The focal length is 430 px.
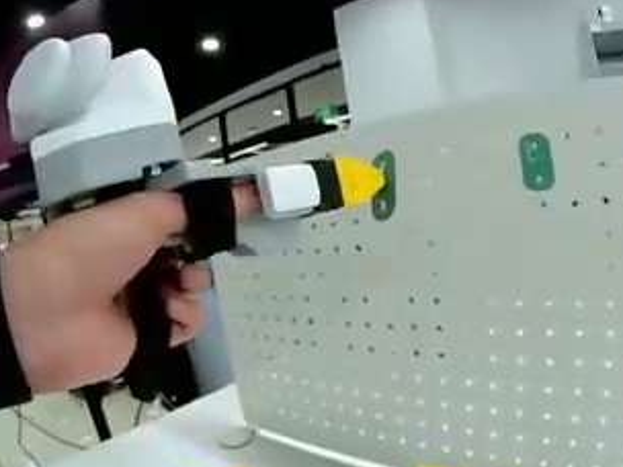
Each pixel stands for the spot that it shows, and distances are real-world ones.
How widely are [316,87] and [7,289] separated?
417.3cm

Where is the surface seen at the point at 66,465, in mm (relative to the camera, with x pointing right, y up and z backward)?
(-367, -330, -494)

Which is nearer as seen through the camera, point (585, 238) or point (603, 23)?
point (585, 238)

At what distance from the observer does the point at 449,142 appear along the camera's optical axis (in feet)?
1.127

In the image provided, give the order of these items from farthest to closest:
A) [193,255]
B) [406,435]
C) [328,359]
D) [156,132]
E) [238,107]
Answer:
[238,107] > [328,359] > [406,435] > [193,255] > [156,132]

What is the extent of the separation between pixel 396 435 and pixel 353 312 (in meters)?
0.142

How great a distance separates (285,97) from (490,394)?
4.236 meters

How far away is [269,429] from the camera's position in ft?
1.824

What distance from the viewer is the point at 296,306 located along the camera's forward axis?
48.5 cm

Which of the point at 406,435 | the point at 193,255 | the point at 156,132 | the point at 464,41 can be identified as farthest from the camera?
the point at 464,41

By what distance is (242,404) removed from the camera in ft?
1.917

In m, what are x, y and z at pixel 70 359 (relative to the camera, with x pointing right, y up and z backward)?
(-0.087, -0.043, -0.134)

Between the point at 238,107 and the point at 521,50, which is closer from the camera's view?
the point at 521,50

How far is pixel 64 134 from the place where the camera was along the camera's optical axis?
6.02 inches

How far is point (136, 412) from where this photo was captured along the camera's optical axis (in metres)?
2.475

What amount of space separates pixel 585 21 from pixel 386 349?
2.085m

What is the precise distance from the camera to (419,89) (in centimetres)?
260.4

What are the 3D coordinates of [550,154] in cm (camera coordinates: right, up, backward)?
(17.9, 6.3, -29.0)

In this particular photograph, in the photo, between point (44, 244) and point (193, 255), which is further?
point (193, 255)

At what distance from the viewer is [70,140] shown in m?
0.152

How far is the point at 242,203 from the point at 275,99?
4417mm

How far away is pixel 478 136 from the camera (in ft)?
1.071

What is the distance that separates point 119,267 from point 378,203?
0.929ft
